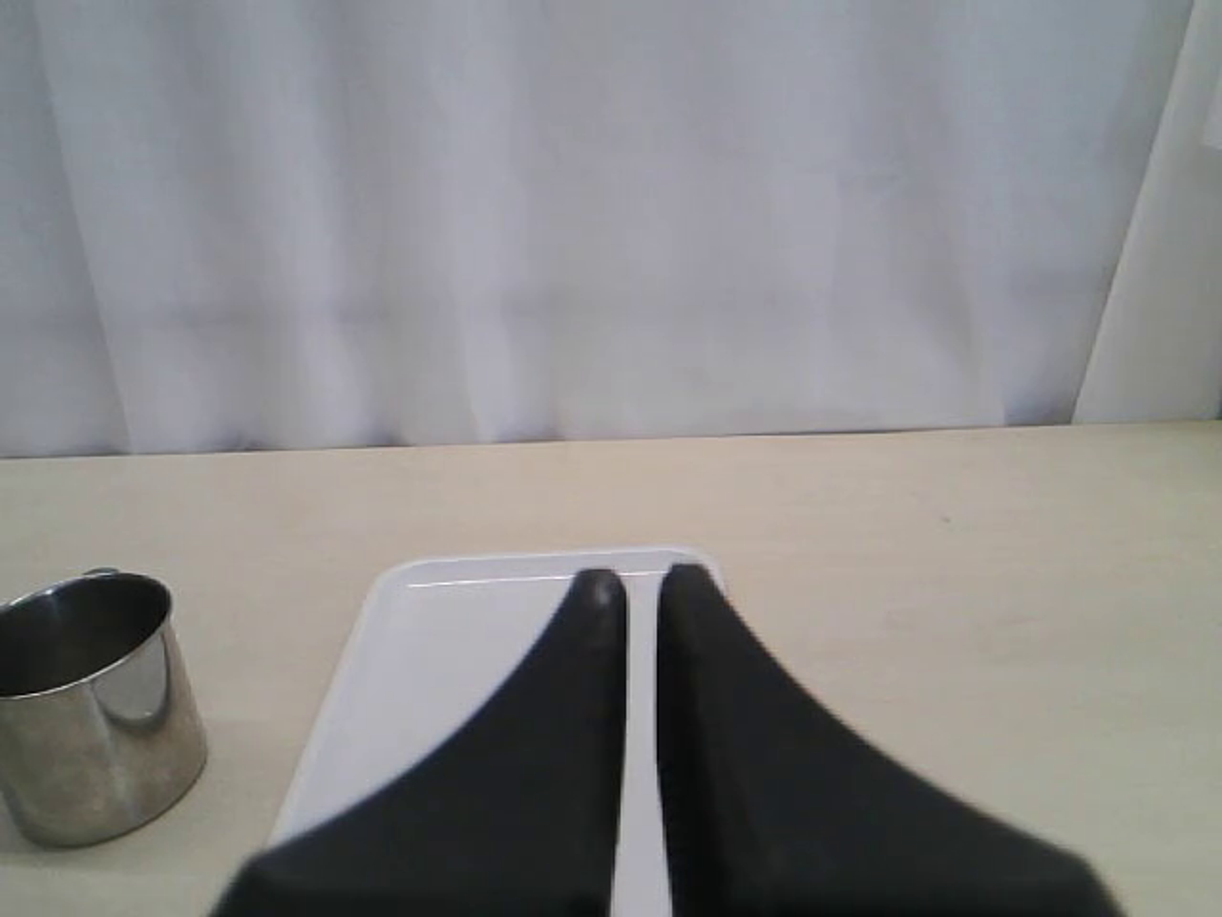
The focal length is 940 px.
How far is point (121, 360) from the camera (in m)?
0.718
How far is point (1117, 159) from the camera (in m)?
0.650
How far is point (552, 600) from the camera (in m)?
0.536
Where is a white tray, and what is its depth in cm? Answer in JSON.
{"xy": [411, 690], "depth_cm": 46.9}
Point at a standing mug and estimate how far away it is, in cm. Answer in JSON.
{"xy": [96, 709], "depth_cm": 36.5}
